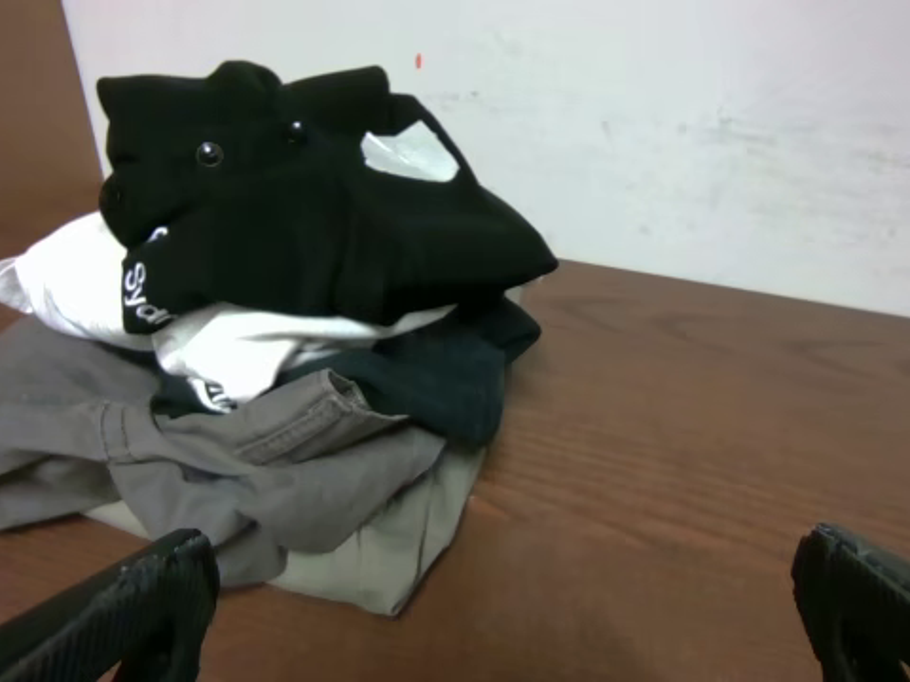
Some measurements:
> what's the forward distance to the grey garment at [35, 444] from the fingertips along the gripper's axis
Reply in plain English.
Projected onto the approach axis, the distance from the fingertips to the grey garment at [35, 444] comes to 127 millimetres.
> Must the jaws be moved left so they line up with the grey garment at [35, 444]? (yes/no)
Yes
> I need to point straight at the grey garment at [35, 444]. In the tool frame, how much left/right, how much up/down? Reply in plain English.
Aligning the claw with the grey garment at [35, 444] in the gripper's frame takes 186 millimetres left and 70 millimetres down.
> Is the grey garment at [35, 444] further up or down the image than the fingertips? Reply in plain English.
The grey garment at [35, 444] is further up in the image.
